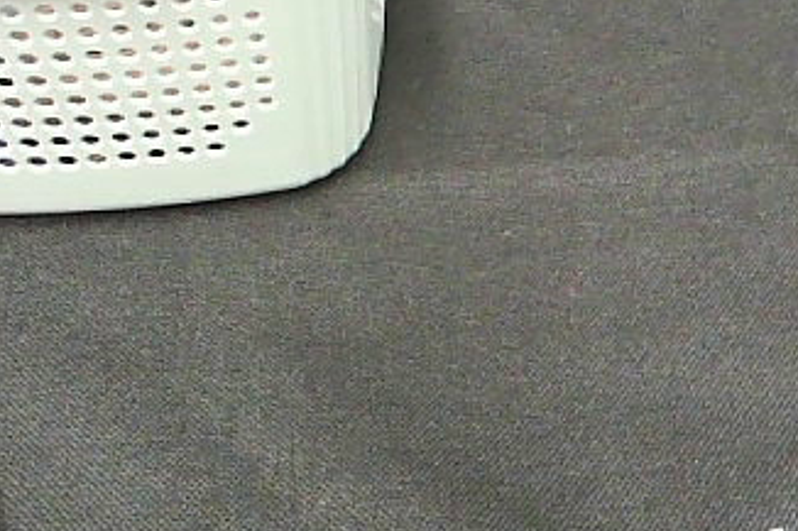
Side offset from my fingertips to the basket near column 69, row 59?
0.128 m left

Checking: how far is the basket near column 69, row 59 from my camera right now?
0.391 m

